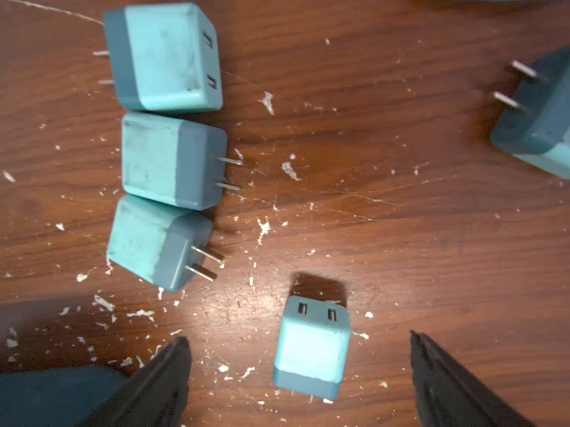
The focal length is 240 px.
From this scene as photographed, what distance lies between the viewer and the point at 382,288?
0.152m

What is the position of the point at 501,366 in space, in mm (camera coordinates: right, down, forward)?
(141, 93, 153)

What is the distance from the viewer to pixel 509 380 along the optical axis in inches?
6.05

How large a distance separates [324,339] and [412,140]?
0.377ft

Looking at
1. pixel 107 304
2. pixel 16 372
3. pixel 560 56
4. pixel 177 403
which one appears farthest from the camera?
pixel 16 372

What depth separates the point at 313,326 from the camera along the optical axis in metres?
0.135

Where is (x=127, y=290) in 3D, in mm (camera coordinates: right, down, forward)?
(-115, 52, 177)

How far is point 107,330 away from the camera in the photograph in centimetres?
18.7

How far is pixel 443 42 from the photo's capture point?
0.121 metres

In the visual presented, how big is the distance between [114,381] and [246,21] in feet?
0.790

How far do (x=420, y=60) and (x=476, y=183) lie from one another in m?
0.070

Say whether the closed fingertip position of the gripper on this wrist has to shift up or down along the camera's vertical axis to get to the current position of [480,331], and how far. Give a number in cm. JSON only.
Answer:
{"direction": "down", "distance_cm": 1.9}

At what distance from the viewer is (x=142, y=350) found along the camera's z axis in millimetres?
187

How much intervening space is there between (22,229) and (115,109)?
0.115 m

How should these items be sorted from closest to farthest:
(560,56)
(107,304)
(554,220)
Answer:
(560,56)
(554,220)
(107,304)

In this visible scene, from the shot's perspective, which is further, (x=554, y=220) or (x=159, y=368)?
(x=554, y=220)

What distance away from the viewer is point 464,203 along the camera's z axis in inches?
5.32

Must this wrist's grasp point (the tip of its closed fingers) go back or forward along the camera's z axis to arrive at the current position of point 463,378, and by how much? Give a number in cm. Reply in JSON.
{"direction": "back", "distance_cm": 2.8}

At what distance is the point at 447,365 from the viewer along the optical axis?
0.234 ft

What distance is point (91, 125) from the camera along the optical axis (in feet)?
0.506

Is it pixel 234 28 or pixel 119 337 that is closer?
pixel 234 28

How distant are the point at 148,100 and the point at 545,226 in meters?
0.222

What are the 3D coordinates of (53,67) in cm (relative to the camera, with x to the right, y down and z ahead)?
(-14.1, -8.3, 14.9)

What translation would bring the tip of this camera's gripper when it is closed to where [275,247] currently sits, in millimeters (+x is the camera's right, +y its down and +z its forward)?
(-8, -31, 61)

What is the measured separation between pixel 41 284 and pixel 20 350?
0.221 ft

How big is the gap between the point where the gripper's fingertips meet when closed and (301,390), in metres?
0.066

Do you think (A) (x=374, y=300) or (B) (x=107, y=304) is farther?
(B) (x=107, y=304)
